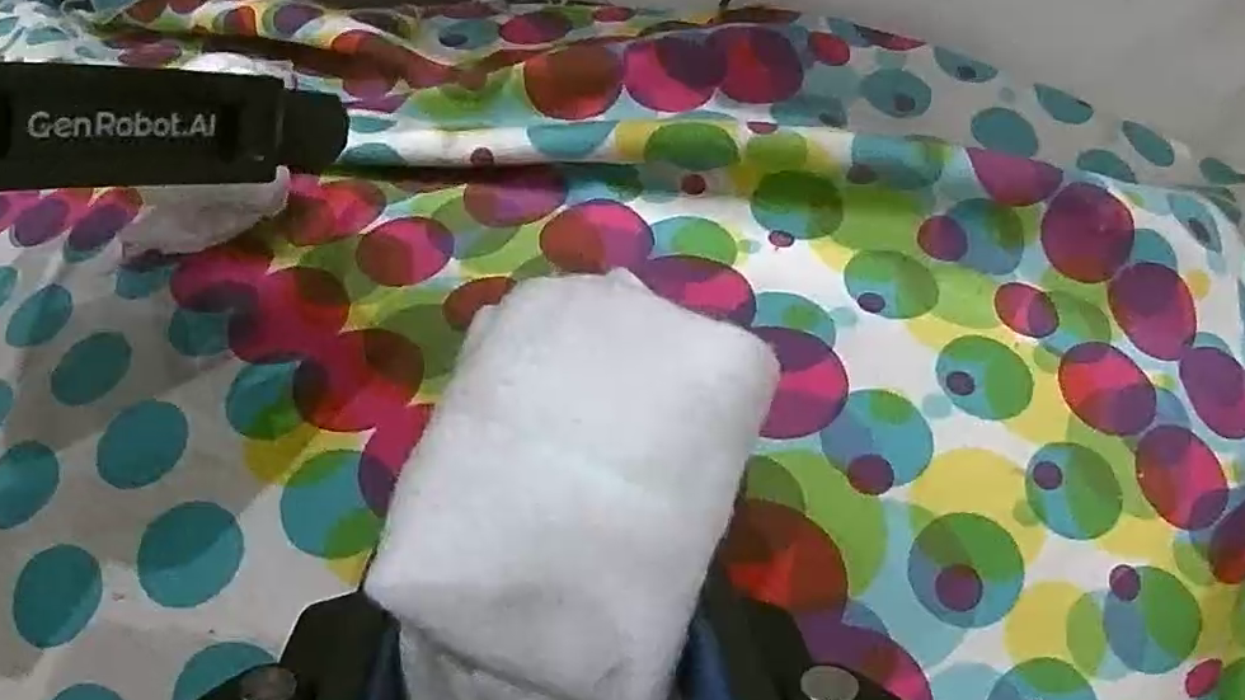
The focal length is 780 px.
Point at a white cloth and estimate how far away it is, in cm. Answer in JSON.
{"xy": [562, 499], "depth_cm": 9.6}
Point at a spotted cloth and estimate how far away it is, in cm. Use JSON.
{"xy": [1028, 477], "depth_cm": 14.0}
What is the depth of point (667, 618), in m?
0.093
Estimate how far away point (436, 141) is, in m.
0.210
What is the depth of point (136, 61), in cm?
27.5
